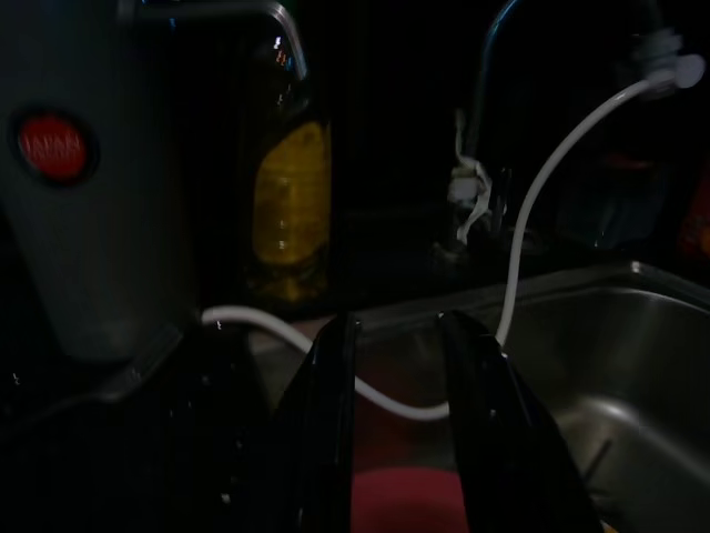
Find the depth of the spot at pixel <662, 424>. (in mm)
Its depth is about 539 mm.
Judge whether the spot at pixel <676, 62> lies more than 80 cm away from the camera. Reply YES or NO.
NO
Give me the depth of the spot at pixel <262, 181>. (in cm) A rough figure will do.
That's 39 cm.
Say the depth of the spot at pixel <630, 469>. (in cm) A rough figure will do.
It's 52 cm away.
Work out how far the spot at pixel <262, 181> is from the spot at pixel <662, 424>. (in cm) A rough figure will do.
Straight line: 54 cm.
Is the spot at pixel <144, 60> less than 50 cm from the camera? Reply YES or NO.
YES
